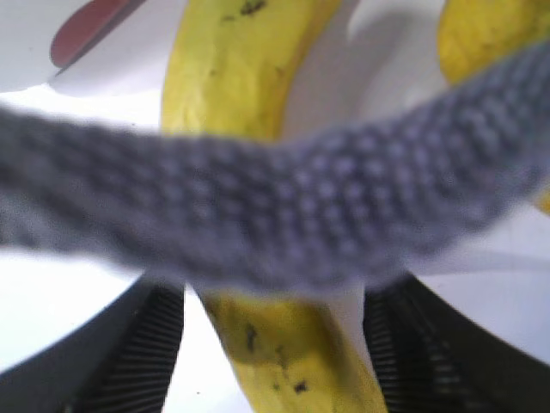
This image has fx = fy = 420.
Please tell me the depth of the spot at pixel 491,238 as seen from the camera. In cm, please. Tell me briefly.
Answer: The spot at pixel 491,238 sits 14.5 cm from the camera.
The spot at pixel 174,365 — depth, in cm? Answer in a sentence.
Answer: Measured from the camera, the spot at pixel 174,365 is 10.8 cm away.
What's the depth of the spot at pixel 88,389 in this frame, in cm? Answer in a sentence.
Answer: The camera sees the spot at pixel 88,389 at a depth of 6.1 cm.
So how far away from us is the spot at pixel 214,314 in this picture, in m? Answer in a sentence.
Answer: Along the camera's viewing axis, the spot at pixel 214,314 is 0.102 m out.
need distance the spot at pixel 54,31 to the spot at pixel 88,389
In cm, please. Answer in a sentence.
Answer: The straight-line distance between the spot at pixel 54,31 and the spot at pixel 88,389 is 10.4 cm.
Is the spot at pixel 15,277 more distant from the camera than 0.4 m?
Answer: no
